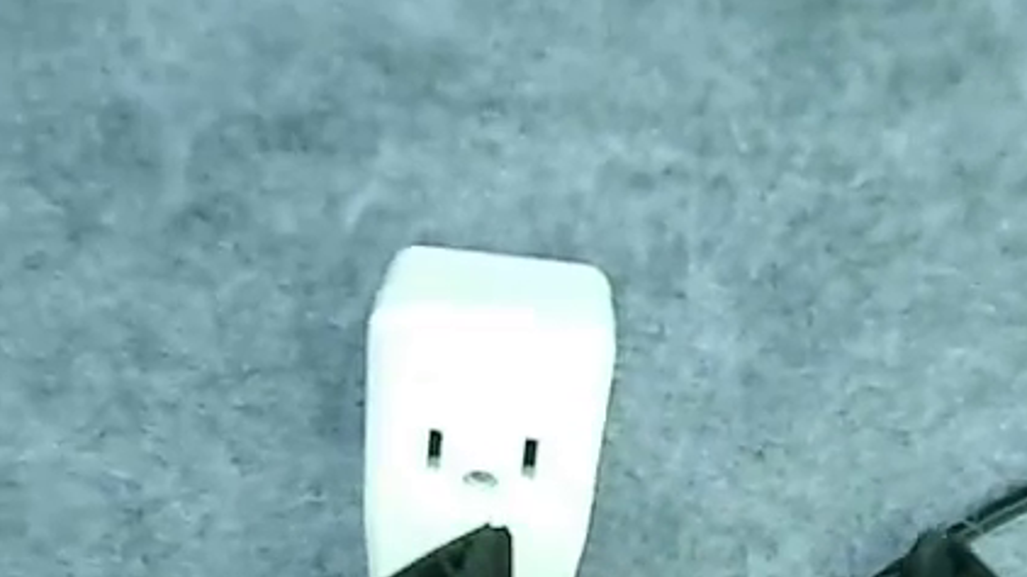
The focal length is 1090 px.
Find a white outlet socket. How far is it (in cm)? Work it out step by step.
Position in the image: (490, 417)
Edge pixels: (365, 419), (600, 448)
Apparent size = √((600 - 365)² + (448 - 419)²) = 237 px
True size ≈ 2.9 cm
Distance = focal length · true size / apparent size = 1090 · 2.9 / 237 = 13.3 cm
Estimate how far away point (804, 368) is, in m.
0.154
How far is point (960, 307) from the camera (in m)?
0.149
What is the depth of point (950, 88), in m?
0.134
